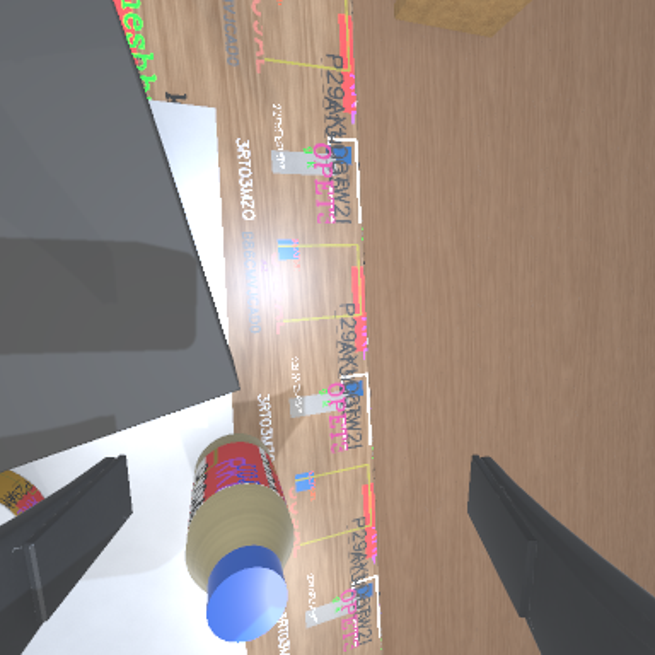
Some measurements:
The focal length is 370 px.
- Looking through the gripper camera, what's the vertical distance between the gripper's aim line and the bottle? Reply in plain English.
- To line the gripper up with the bottle in its own frame, it must move 2.2 inches down.
- From the wrist camera view, how far is the box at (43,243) from the fingertips? Reply in plain English.
- Straight-line range from the fingertips to the box: 5.2 inches.
- distance left right from fingers to the bottle? Reply in plain English.
- The sideways correction needed to align the end effector with the bottle is 1.2 inches left.
- Which way is the spot at (92,176), left or right of the gripper jaws? Reply in plain English.
- Compared with the jaws, the spot at (92,176) is off to the left.
- How much space is there between your fingertips and the spot at (301,9)? Reply in plain English.
- Measured from the fingertips, the spot at (301,9) is 11.0 inches away.
- what's the forward distance to the bottle from the fingertips along the gripper's axis
Reply in plain English.
- Along the tool axis, the bottle sits beyond the tool tip by 1.7 inches.
- How far does the TCP still need to travel forward to reach the level of the spot at (92,176)? Reply in plain English.
- The remaining forward travel before the fingers are even with the spot at (92,176) is 2.4 inches.
